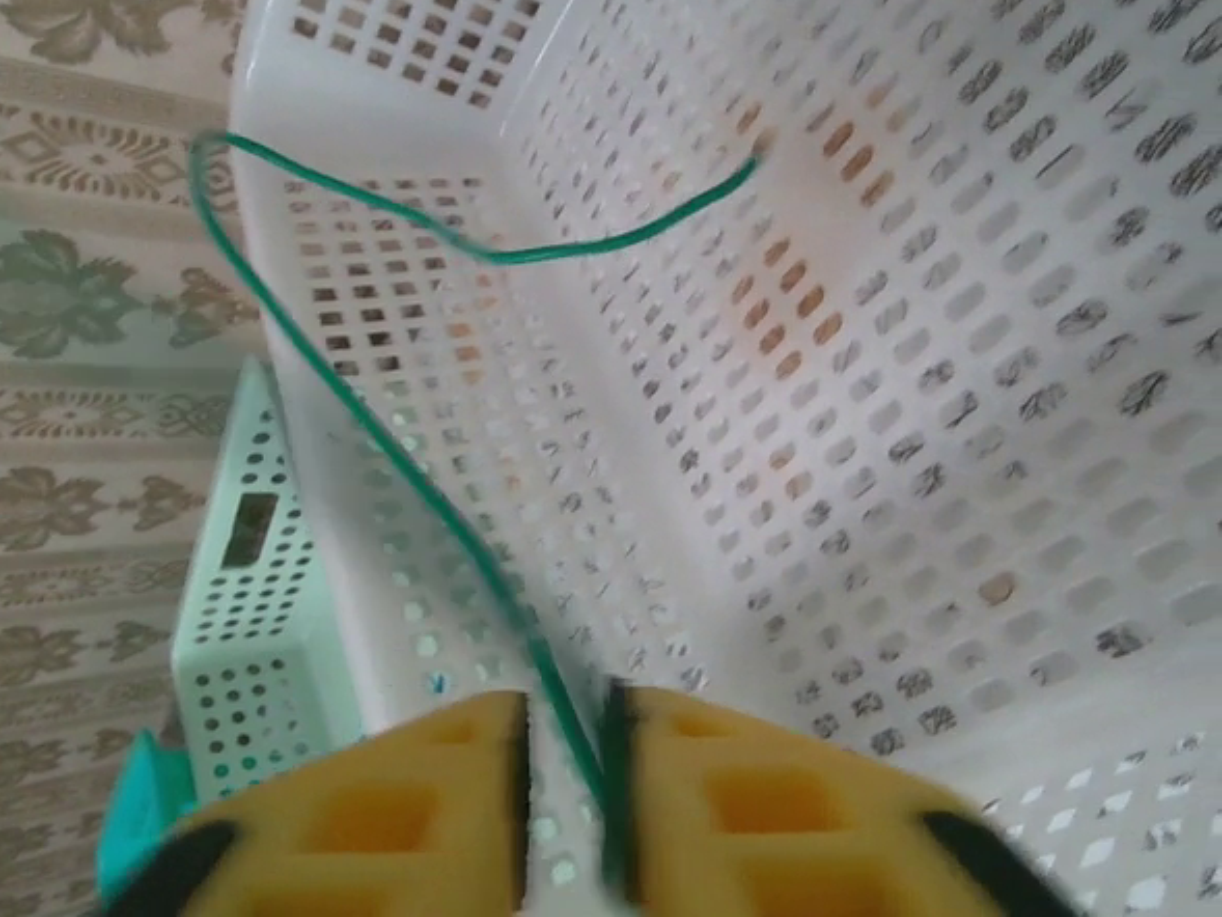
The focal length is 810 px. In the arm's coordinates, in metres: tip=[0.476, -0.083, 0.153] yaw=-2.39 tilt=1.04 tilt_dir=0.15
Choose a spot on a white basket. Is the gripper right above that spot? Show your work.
White basket: pixel (891, 233)
Going straight down, the gripper lands at: (1075, 606)
Error right in the picture ≈ -0.035 m
Error up in the picture ≈ 0.089 m
Picture right, in the arm's axes = (cos(yaw), sin(yaw)) = (cos(-2.39), sin(-2.39)) = (-0.731, -0.683)
Picture up, in the arm's axes = (-sin(yaw), cos(yaw)) = (0.683, -0.731)
Move = error right × picture right + error up × picture up = -0.035 × (-0.731, -0.683) + 0.089 × (0.683, -0.731) = (0.086, -0.041) m
Goal = tip + move = (0.476, -0.083) + (0.086, -0.041) = (0.562, -0.124) m
Distance to move = √(0.086² + (-0.041)²) = 0.095 m
Lined up (within 0.02 m)? 0.095 ≥ 0.02, so no
